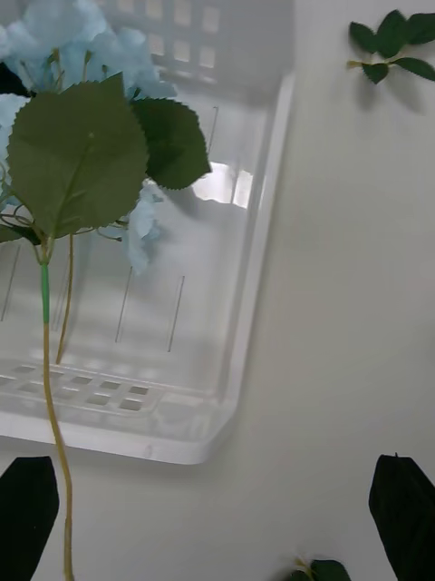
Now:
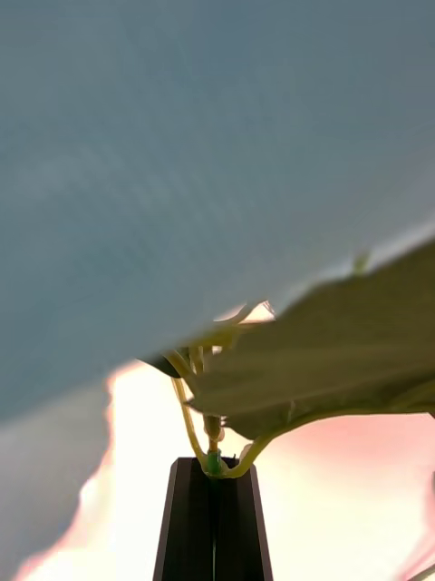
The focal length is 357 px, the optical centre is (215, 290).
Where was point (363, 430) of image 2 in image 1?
out of view
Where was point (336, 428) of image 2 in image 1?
out of view
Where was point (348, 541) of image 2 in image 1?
out of view
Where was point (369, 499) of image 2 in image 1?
out of view
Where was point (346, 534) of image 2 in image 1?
out of view
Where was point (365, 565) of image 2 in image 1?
out of view
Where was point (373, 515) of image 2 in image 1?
out of view
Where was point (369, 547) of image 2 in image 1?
out of view
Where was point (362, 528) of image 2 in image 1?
out of view
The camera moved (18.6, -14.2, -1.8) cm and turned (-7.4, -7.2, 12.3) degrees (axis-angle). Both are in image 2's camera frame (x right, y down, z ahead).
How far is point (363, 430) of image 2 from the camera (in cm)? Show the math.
Match in image 1: out of view, so can't triangulate
Depth by eye ≈ 36.1 cm
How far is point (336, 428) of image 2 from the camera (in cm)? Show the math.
Match in image 1: out of view, so can't triangulate
Depth by eye ≈ 36.2 cm
